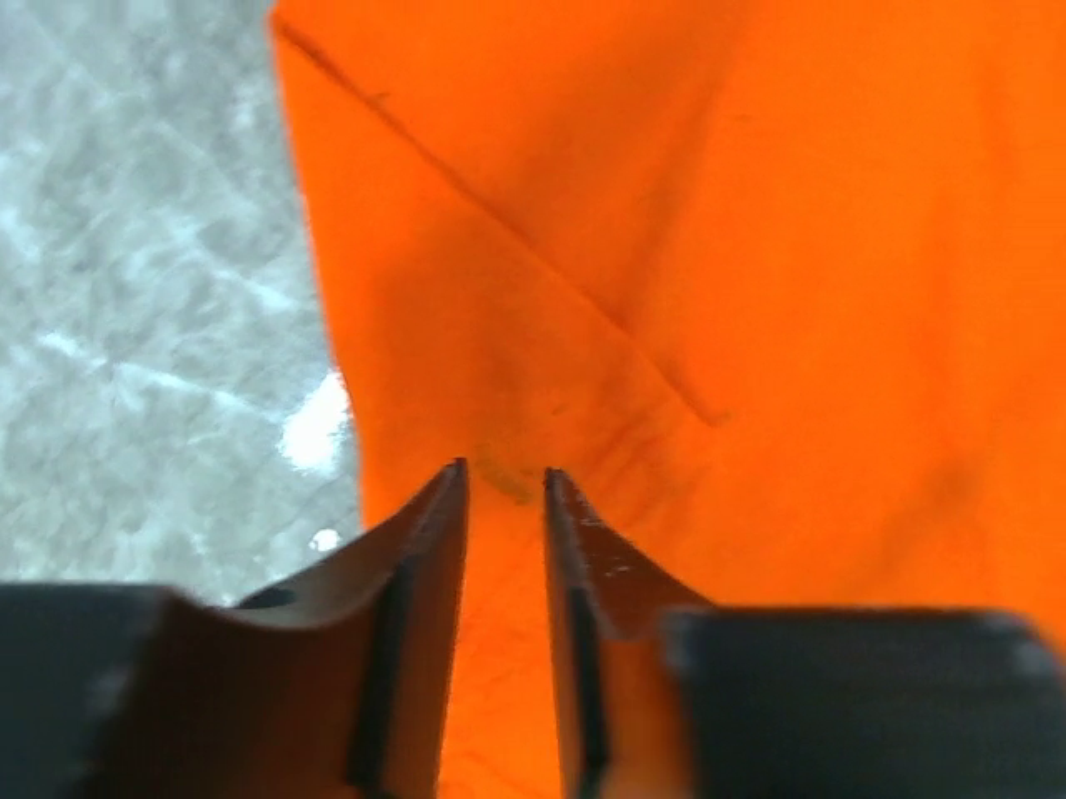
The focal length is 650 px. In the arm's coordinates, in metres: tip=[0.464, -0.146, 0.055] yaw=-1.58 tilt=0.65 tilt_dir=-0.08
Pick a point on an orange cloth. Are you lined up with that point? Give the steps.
Orange cloth: pixel (720, 258)
Where the gripper would land, going straight down: (504, 435)
Offset right in the picture ~ 0.058 m
Offset up in the picture ~ 0.050 m
Picture right, in the arm's axes = (cos(yaw), sin(yaw)) = (cos(-1.58), sin(-1.58)) = (-0.009, -1.000)
Picture up, in the arm's axes = (-sin(yaw), cos(yaw)) = (1.000, -0.009)
Move = offset right * picture right + offset up * picture up = 0.058 * (-0.009, -1.000) + 0.050 * (1.000, -0.009) = (0.049, -0.058) m
Goal = tip + move = (0.464, -0.146) + (0.049, -0.058) = (0.513, -0.204) m
Distance to move = sqrt(0.049**2 + (-0.058)**2) = 0.076 m
Lined up (within 0.02 m)? 0.076 >= 0.02, so no
